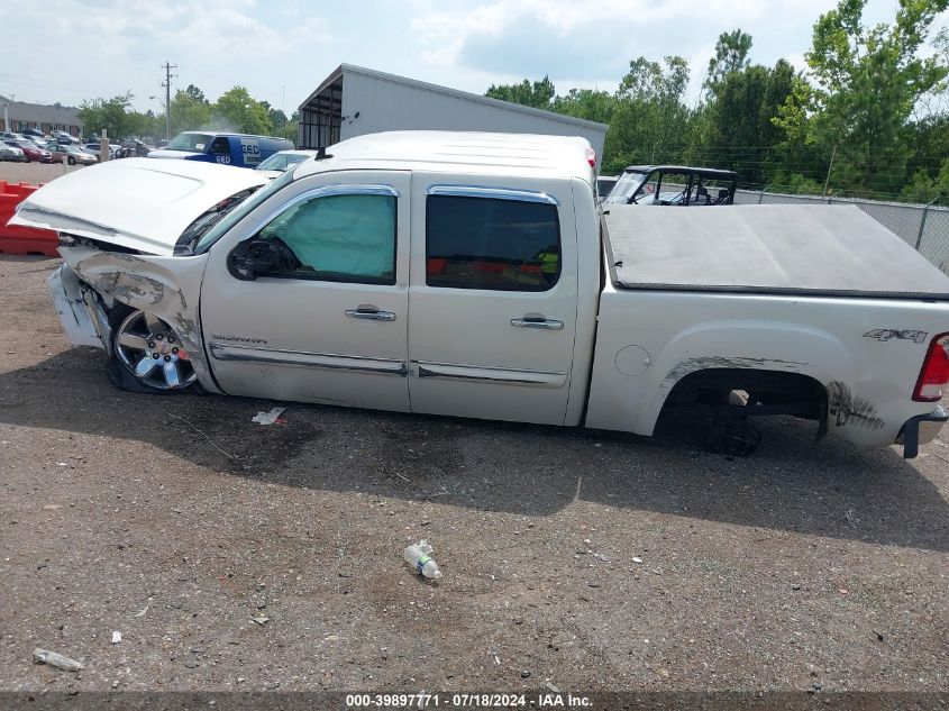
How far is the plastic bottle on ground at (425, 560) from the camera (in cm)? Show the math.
Endpoints: (420, 540), (435, 581)
True size ≈ 20.6 cm
Apparent size = √((435 - 420)² + (581 - 540)²) = 44 px
Focal length ≈ 710 px
Distance from the camera = focal length · true size / apparent size = 710 · 20.6 / 44 = 332.4 cm
